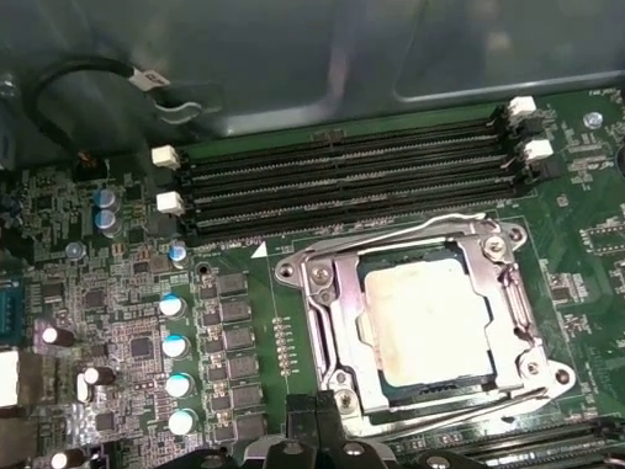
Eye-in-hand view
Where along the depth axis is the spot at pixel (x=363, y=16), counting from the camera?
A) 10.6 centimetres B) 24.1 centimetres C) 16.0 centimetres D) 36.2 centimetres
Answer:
C
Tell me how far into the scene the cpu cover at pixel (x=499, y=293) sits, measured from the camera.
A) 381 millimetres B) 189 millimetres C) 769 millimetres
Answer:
B
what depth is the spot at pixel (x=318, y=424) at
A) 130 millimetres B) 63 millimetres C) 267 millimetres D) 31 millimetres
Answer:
A
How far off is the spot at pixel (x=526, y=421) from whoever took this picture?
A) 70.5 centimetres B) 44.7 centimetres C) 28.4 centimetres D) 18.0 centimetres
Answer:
D
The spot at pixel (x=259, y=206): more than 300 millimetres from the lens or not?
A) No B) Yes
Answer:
A
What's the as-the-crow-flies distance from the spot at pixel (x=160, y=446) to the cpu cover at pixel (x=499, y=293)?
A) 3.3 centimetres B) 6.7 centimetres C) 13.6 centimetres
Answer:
C
